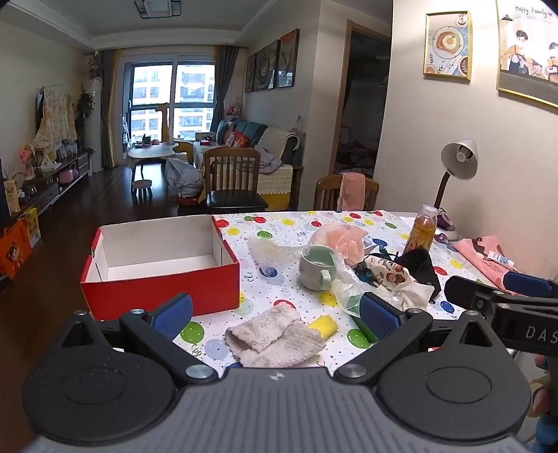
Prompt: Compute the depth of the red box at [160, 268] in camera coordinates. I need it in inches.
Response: Roughly 22.2 inches from the viewpoint.

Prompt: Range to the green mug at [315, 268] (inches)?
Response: It's about 20.3 inches away.

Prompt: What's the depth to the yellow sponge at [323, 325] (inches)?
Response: 17.1 inches, roughly.

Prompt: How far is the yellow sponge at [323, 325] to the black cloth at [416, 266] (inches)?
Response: About 12.6 inches.

